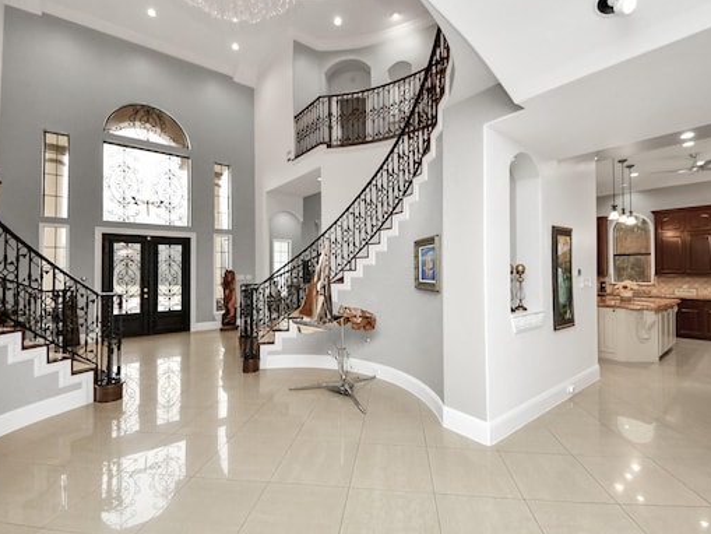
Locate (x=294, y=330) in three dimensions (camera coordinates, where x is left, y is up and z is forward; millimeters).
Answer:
(977, -1012, 5698)

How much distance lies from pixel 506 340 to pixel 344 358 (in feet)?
8.97

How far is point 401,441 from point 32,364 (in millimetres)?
3831

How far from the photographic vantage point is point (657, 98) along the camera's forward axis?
244 cm

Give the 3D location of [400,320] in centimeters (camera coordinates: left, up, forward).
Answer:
(-60, -71, 472)

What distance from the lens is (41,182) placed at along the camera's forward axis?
748 cm

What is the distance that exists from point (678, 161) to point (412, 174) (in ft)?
17.8

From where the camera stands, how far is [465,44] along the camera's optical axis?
2.57m

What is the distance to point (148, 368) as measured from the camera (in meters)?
5.71

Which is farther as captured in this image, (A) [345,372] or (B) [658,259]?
(B) [658,259]

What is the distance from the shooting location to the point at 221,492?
2444mm

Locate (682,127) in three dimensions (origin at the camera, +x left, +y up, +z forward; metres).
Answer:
(-2.73, 1.16, 2.90)

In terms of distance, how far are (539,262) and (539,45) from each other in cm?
230

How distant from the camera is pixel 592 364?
473 centimetres

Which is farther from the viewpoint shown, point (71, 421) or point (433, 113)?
point (433, 113)

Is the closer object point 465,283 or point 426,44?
point 465,283

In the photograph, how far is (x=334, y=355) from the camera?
5502 millimetres

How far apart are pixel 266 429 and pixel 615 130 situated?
415 centimetres

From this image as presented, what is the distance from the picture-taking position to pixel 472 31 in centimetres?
223

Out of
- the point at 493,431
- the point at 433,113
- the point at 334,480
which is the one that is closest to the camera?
the point at 334,480

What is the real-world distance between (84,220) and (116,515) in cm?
773

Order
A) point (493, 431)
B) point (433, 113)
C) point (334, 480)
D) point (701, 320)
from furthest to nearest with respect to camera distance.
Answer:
point (701, 320) > point (433, 113) > point (493, 431) > point (334, 480)

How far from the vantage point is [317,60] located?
30.7ft
